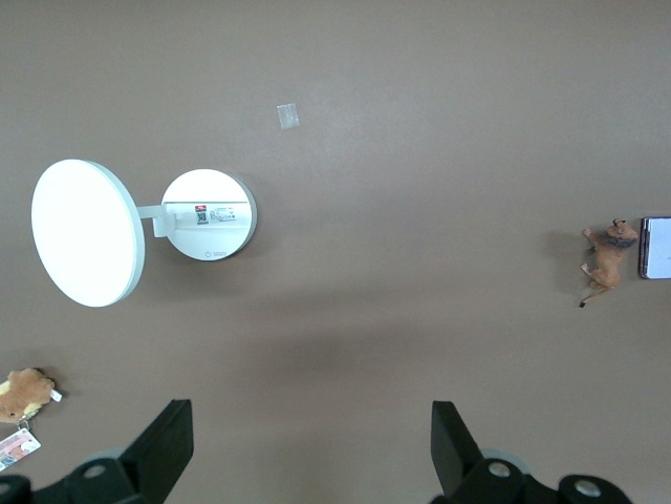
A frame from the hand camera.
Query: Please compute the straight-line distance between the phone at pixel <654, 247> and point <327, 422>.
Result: I get 52.3 cm.
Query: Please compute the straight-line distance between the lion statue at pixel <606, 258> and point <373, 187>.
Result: I get 32.1 cm.
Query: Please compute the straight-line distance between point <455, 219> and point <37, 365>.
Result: I get 63.5 cm.
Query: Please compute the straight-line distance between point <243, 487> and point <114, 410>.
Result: I get 22.6 cm.
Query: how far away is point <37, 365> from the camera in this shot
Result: It's about 58.5 cm away.
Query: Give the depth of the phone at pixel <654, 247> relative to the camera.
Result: Estimated at 55.5 cm.
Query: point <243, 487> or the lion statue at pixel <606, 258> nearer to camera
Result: The lion statue at pixel <606, 258> is closer to the camera.
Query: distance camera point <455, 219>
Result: Maybe 55.9 cm.
